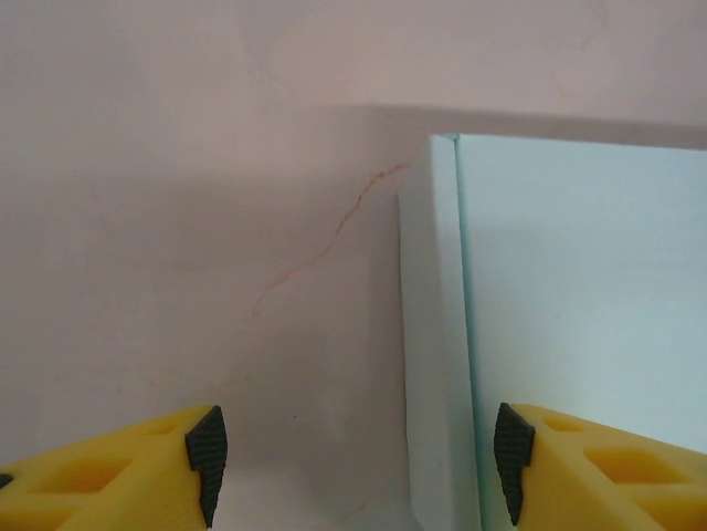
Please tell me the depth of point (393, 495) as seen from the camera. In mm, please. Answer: The camera is 129 mm from point (393, 495).
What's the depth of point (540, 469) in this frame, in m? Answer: Depth: 0.073 m.
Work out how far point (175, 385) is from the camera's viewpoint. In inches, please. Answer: 4.9 in from the camera.
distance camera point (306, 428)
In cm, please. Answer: It's 12.9 cm away.
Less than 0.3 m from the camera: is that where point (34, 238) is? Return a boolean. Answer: true
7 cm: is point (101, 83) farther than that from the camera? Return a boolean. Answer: true
